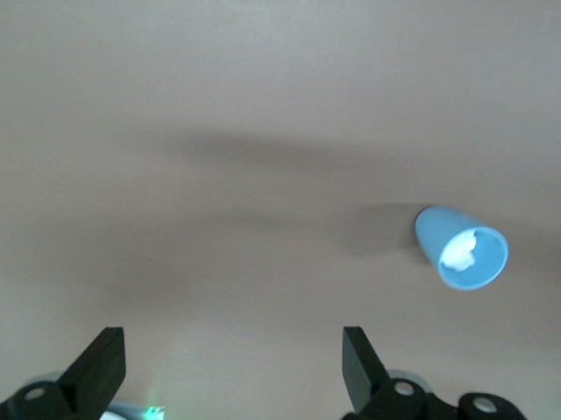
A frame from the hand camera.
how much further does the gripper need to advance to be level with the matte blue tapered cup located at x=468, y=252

Around 29.8 cm.

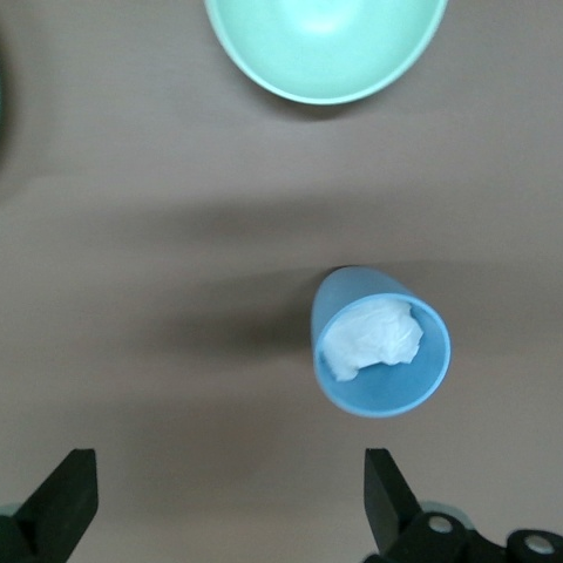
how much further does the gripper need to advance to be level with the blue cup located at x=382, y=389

Around 13.3 cm.

